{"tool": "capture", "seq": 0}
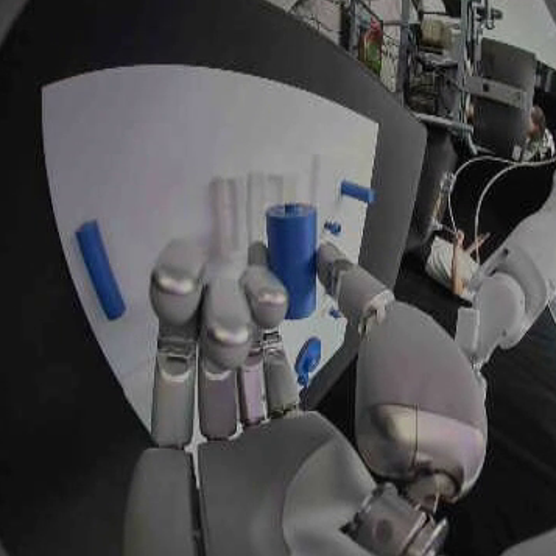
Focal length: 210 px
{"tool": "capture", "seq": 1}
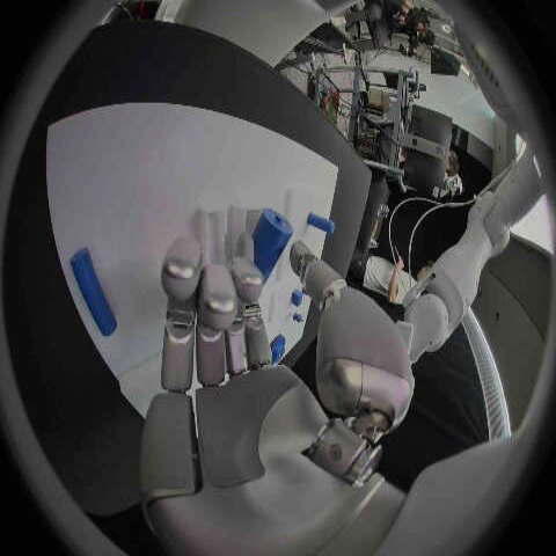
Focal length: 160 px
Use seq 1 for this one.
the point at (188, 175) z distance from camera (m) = 0.094
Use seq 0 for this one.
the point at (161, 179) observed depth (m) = 0.121
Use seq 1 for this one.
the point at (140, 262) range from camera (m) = 0.088
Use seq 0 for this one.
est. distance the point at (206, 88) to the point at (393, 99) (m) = 0.342
